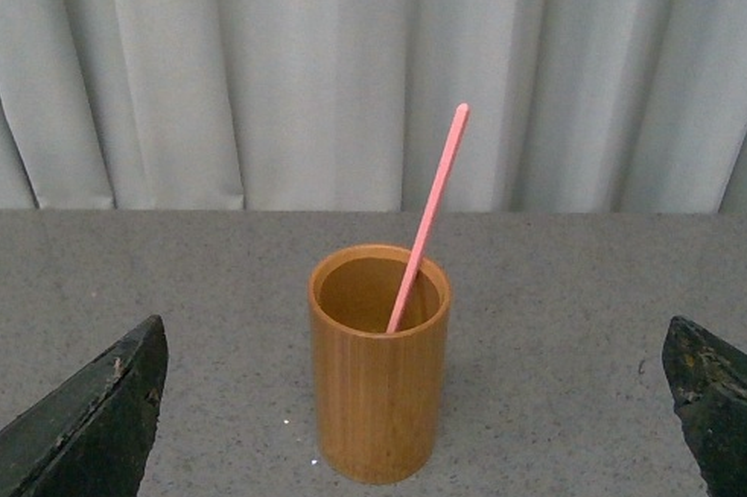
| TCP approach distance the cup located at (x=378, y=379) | 6.3 in |
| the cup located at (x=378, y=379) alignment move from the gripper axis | right: 0.2 in; down: 7.2 in |
